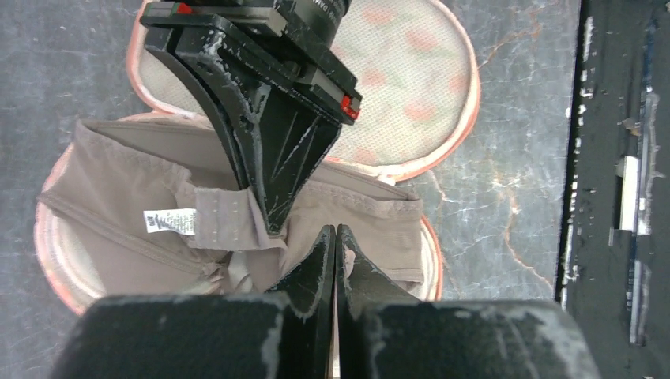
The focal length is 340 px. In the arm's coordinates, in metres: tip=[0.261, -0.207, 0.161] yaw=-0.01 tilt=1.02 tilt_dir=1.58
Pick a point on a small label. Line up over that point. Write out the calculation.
Small label: at (175, 220)
Going straight down, the gripper lands at: (341, 236)
Gap right in the picture ≈ -0.092 m
Gap up in the picture ≈ 0.008 m
Picture right, in the arm's axes = (cos(yaw), sin(yaw)) = (cos(-0.01), sin(-0.01)) = (1.000, -0.010)
Picture up, in the arm's axes = (-sin(yaw), cos(yaw)) = (0.010, 1.000)
Move = gap right × picture right + gap up × picture up = -0.092 × (1.000, -0.010) + 0.008 × (0.010, 1.000) = (-0.092, 0.009) m
New position = tip + move = (0.261, -0.207) + (-0.092, 0.009) = (0.169, -0.198) m
Length of the move = √((-0.092)² + 0.009²) = 0.092 m
Lined up before the move (within 0.02 m)? 0.092 ≥ 0.02, so no
